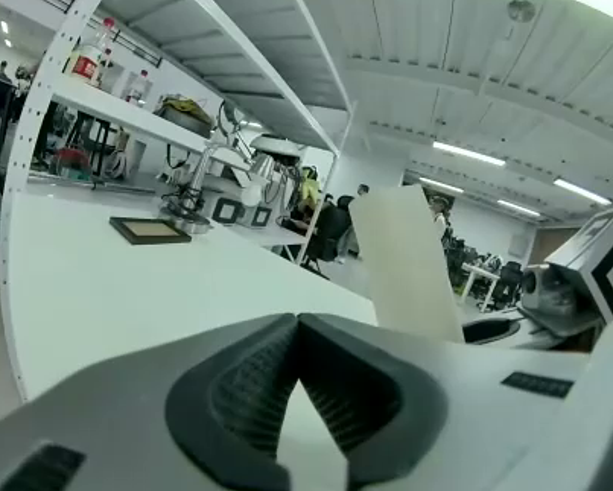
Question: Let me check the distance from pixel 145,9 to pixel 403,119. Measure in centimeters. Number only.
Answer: 401.2

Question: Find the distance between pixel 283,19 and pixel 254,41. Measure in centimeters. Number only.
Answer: 38.1

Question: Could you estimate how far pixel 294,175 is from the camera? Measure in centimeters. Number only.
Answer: 136.6

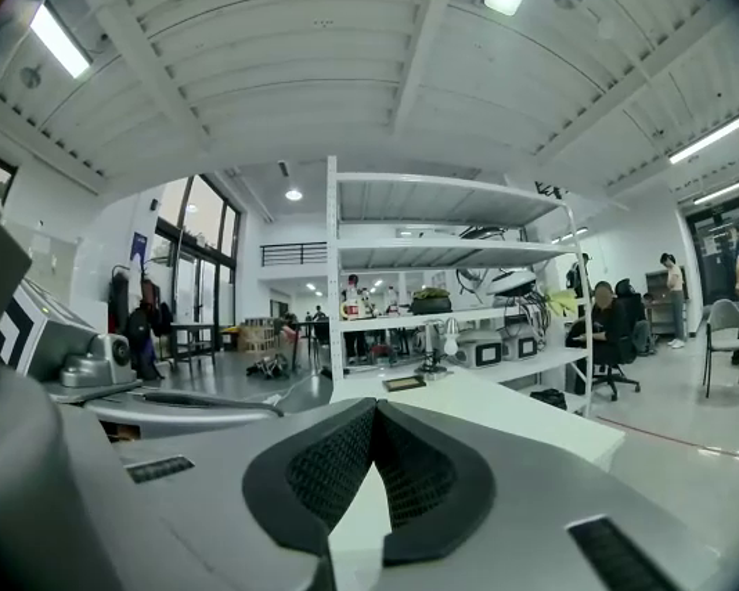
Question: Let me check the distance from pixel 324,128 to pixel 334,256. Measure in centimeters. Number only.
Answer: 155.6

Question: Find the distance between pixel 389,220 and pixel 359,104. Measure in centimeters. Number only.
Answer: 112.0

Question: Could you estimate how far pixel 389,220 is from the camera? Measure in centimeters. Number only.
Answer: 169.2

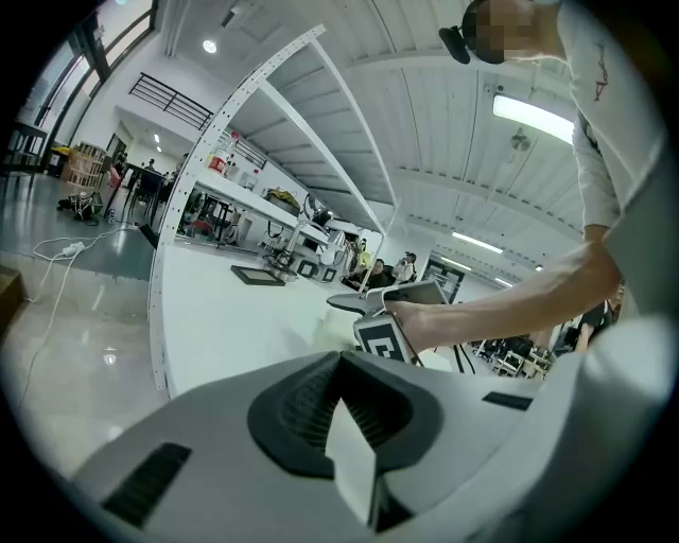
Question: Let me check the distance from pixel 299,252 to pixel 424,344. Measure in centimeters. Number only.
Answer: 111.1

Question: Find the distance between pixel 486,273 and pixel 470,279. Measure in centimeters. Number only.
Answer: 54.7

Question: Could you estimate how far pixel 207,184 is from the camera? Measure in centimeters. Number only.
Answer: 41.2

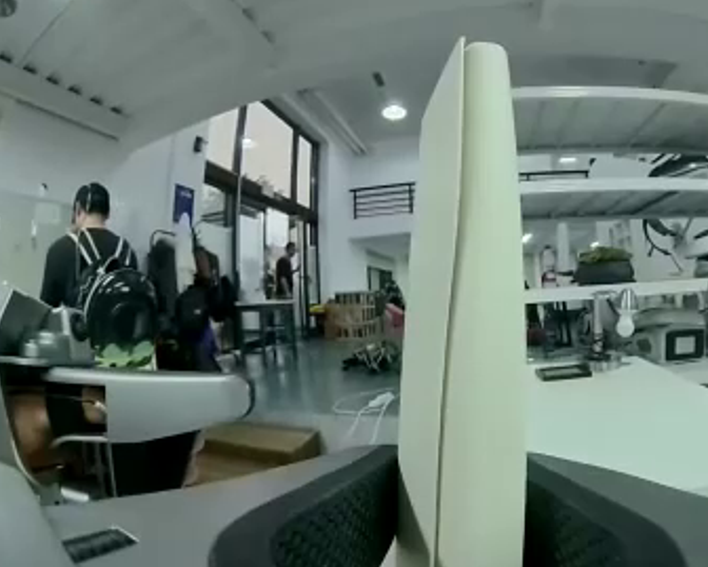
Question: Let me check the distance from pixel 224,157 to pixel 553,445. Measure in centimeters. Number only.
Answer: 546.9

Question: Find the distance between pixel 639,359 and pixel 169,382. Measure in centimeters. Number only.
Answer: 121.3

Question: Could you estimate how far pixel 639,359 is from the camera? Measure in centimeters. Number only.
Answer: 76.3

